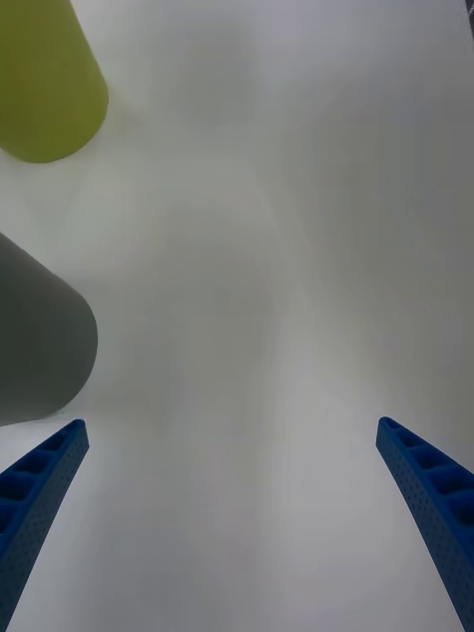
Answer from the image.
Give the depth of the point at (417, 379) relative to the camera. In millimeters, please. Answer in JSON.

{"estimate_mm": 373}

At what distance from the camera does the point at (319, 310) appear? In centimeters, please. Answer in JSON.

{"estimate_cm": 39.9}

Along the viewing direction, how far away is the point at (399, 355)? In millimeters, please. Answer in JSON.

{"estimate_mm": 380}

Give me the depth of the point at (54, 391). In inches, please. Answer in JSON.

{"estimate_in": 14.2}

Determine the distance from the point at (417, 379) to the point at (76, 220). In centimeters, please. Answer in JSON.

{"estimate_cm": 41.1}

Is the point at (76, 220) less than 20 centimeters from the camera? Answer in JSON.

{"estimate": false}

